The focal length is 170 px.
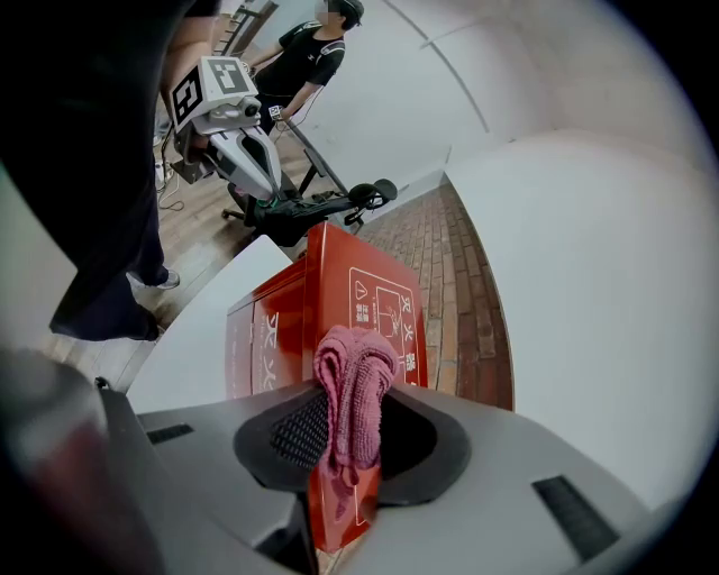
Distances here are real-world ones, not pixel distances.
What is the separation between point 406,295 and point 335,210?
2.142 feet

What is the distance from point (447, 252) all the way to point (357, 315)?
87.0 cm

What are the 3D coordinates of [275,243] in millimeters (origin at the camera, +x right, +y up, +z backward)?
(-559, 322, -1066)

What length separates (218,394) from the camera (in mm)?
378

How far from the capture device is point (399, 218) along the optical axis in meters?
1.783

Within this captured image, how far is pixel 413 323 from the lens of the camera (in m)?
0.233

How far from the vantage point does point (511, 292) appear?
0.337m

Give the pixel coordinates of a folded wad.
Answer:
[352,386]

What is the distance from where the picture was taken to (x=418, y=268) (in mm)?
899

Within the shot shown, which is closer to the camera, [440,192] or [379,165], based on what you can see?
[440,192]

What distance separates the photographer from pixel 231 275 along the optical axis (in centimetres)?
50.7

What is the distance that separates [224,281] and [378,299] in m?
0.560

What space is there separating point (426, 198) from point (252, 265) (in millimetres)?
1994

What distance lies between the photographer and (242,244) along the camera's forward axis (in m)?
1.244

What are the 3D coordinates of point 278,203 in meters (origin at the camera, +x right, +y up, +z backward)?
(-0.566, 0.614, -1.060)

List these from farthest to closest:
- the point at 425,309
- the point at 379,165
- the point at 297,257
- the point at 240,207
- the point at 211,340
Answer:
the point at 379,165 → the point at 297,257 → the point at 240,207 → the point at 425,309 → the point at 211,340

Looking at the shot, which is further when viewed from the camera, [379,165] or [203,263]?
[379,165]

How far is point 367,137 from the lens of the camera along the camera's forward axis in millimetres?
1826
